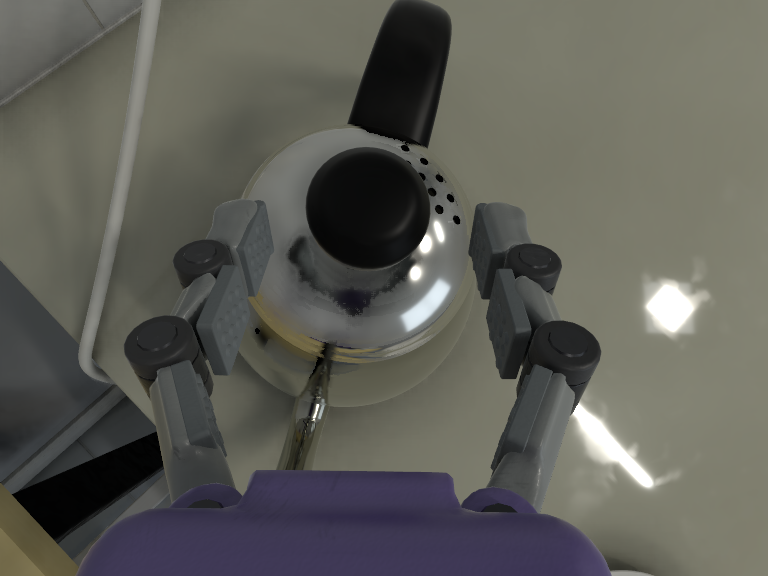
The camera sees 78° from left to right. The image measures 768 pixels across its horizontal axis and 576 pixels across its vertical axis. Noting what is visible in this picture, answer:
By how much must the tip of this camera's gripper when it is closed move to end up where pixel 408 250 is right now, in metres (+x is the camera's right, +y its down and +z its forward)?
(0.011, 0.001, 0.006)

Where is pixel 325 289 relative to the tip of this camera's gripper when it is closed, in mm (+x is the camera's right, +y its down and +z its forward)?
(-15, 12, 23)

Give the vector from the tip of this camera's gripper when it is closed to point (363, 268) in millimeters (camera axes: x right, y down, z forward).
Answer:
(-2, 6, 6)

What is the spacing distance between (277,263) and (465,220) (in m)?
0.068

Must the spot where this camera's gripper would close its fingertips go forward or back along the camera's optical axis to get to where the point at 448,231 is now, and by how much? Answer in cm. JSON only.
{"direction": "forward", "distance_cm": 3.3}

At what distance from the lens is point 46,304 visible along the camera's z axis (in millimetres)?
280

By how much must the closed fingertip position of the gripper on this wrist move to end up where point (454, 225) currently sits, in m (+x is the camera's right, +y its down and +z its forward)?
(0.028, -0.010, 0.035)

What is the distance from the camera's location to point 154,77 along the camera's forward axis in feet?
1.011

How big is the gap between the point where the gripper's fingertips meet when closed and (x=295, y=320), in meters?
0.045

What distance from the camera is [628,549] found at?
0.302 meters

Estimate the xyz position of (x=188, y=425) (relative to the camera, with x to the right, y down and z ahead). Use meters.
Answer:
(-0.033, 0.023, 0.079)

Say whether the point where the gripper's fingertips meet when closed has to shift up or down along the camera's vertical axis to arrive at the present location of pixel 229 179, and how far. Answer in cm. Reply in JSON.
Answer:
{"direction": "up", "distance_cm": 5.8}

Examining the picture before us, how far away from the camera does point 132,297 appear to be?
0.940 feet

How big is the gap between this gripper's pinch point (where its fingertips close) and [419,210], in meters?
0.018

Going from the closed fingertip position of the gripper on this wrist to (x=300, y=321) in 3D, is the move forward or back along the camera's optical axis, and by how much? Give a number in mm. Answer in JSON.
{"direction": "forward", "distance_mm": 28}

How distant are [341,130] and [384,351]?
8.0 centimetres

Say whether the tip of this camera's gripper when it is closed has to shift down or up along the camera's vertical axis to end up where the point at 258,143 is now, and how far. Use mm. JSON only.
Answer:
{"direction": "up", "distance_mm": 83}

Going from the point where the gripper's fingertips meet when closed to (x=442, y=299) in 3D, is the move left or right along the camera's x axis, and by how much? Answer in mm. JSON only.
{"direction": "right", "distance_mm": 24}

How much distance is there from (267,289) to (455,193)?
2.94 inches

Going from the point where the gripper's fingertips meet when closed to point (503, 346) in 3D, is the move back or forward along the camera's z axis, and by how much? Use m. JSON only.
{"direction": "back", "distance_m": 0.026}
